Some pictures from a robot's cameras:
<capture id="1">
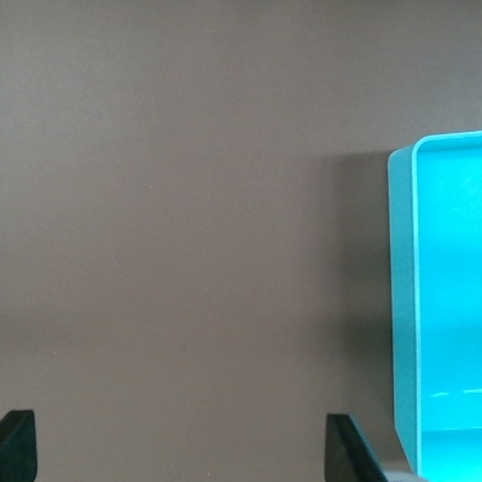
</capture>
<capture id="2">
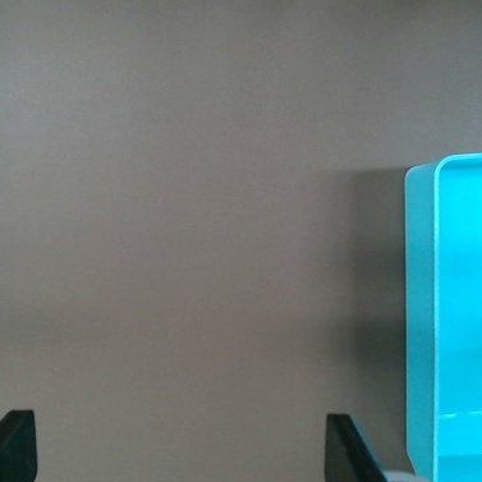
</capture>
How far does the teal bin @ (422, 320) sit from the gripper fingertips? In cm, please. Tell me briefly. The gap between the jaw tips and the teal bin @ (422, 320) is about 32.6 cm.
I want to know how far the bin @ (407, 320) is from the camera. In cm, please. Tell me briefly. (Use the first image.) In camera coordinates, the bin @ (407, 320) has a depth of 44.7 cm.
